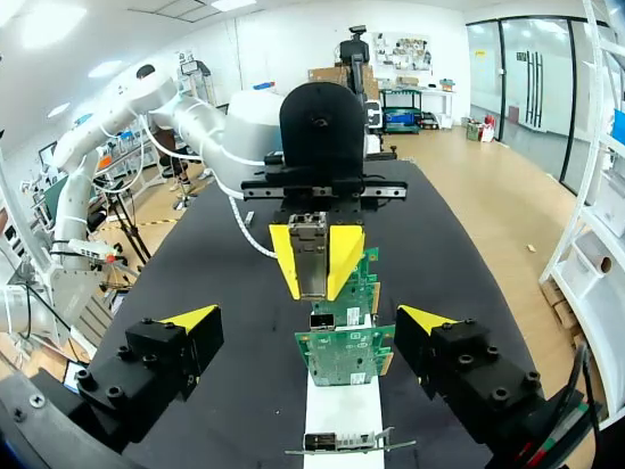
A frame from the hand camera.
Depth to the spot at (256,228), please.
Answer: Approximately 0.511 meters.
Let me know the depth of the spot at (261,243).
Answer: Approximately 0.468 meters.
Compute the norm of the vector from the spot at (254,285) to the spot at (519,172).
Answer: Looks like 3.273 meters.
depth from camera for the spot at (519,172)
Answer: It's 2.085 meters away.
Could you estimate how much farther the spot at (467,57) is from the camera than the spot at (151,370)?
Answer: by 2.846 meters
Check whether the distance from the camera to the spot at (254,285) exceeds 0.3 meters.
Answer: yes
